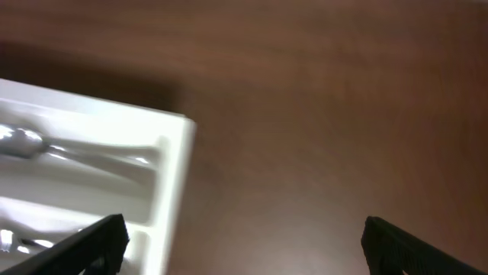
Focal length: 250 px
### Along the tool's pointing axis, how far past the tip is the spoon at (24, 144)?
about 7.0 inches

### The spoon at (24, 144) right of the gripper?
nope

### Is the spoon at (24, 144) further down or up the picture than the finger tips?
up

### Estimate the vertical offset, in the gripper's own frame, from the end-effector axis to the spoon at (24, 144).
2.1 inches down

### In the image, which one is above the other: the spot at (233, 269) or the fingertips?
the fingertips

